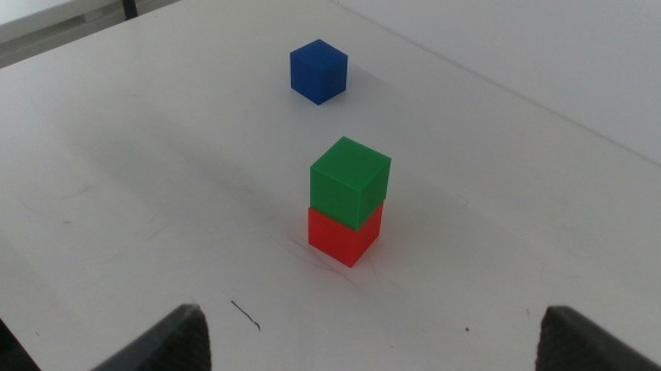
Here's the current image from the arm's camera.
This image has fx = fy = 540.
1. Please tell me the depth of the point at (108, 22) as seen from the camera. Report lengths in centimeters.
88.9 cm, roughly.
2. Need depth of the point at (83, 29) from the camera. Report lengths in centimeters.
86.5 cm from the camera.
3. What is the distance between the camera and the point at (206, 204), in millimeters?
I'd estimate 571 mm.
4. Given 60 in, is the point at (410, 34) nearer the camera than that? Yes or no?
yes
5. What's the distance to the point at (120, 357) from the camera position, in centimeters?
The camera is 9.1 cm from the point at (120, 357).
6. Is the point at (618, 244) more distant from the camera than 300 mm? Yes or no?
yes
